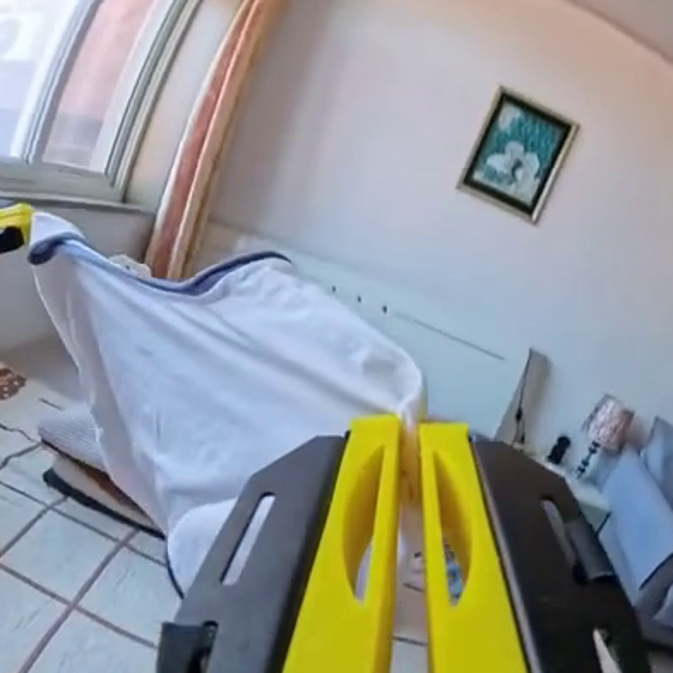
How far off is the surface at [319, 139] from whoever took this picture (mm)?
2480 millimetres.
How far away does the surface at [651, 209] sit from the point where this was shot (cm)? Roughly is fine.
229 centimetres.
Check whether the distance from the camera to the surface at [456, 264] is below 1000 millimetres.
No.
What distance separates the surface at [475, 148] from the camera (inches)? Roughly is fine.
94 inches.
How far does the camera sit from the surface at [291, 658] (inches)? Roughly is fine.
2 inches.
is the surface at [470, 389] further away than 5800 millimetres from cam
No.
